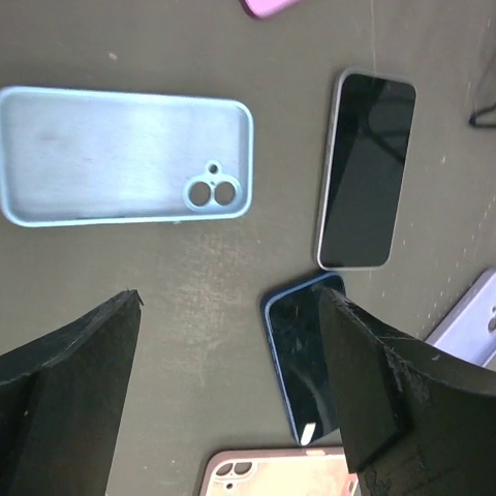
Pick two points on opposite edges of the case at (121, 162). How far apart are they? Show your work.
True span ≈ 7.6 cm
Edge pixels: (121, 93), (121, 222)
Span in pixels = 222 - 93 = 129 px
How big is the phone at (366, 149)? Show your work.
True span ≈ 14.7 cm
Edge pixels: (347, 267), (378, 75)
Span in pixels = √((378 - 347)² + (267 - 75)²) = 194 px
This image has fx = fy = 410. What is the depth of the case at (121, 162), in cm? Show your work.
Depth = focal length × true span / span in pixels = 410 × 7.6 / 129 = 24.2 cm
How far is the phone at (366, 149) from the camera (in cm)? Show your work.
Depth = focal length × true span / span in pixels = 410 × 14.7 / 194 = 31.1 cm
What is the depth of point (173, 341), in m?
0.286
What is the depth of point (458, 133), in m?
0.343
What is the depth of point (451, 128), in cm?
33.9
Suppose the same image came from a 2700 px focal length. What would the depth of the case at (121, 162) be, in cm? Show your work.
Depth = focal length × true span / span in pixels = 2700 × 7.6 / 129 = 159.1 cm
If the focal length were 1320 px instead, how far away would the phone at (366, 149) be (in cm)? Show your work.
Depth = focal length × true span / span in pixels = 1320 × 14.7 / 194 = 100.0 cm
